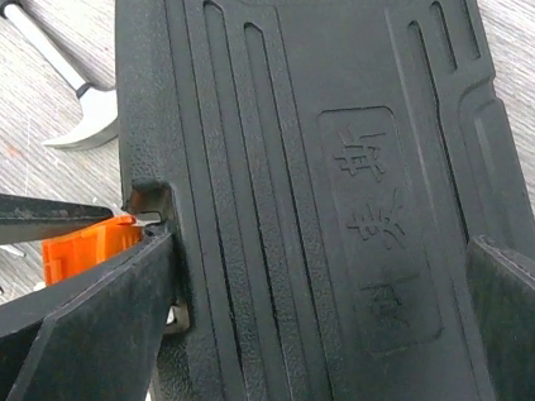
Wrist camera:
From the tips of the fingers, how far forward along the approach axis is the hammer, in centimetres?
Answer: about 11.2 cm
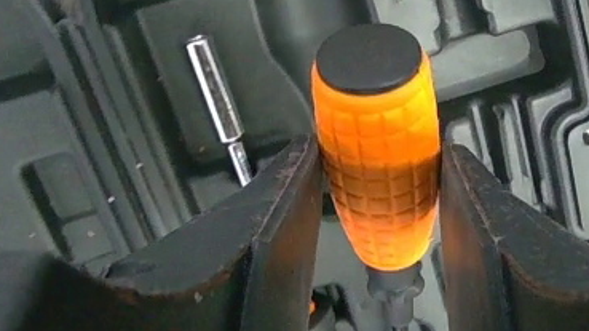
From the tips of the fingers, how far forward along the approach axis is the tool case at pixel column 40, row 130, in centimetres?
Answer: about 2.2 cm
